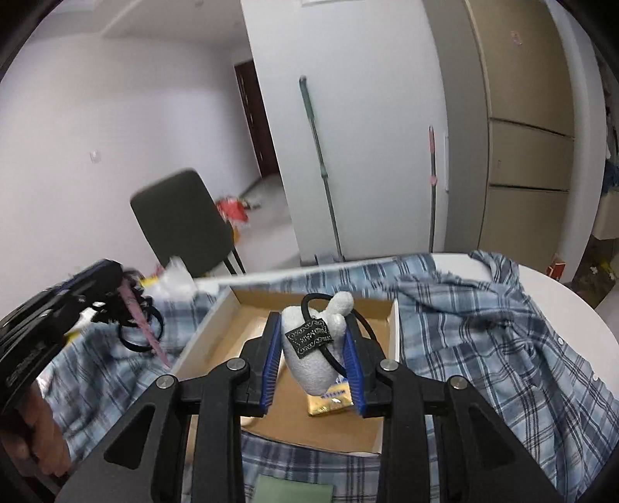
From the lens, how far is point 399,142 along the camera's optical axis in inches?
41.37

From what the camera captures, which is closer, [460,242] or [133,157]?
[460,242]

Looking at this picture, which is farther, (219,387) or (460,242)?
(460,242)

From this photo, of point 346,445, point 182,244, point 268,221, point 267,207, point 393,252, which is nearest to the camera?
point 346,445

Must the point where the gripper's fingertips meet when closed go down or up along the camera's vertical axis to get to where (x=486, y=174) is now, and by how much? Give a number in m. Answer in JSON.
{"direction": "up", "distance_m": 0.350}

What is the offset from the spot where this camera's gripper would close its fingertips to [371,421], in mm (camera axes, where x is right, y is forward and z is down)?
(61, 59, 125)

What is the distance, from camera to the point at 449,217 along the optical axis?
46.62 inches

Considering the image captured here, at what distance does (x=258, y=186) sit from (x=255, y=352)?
3.818 m

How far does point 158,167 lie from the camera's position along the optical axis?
175.3cm

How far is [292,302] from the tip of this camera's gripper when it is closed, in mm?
193

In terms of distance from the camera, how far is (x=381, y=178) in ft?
3.871

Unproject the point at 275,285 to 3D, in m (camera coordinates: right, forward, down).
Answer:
(-0.055, 0.400, 0.046)

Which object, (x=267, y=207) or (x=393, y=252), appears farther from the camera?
(x=267, y=207)

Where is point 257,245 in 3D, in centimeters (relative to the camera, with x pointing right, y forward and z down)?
(-45.8, 211.2, -11.7)

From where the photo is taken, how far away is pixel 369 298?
278mm

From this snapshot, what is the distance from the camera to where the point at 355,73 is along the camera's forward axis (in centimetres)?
88.3

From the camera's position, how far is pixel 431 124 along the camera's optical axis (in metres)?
0.954

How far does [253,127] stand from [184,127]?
1684mm

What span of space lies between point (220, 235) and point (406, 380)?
1.168m

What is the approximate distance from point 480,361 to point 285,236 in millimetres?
1988

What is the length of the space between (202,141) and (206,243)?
2.004m

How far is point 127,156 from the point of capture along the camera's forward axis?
4.500 feet

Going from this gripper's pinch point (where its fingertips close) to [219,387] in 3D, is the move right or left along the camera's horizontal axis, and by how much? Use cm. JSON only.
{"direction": "left", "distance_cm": 3.0}

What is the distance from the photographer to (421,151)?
1.049 m

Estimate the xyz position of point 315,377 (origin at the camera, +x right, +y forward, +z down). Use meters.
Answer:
(0.003, 0.100, 0.055)

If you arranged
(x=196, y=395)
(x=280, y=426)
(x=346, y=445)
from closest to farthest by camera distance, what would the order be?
(x=196, y=395), (x=346, y=445), (x=280, y=426)

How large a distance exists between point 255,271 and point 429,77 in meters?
1.722
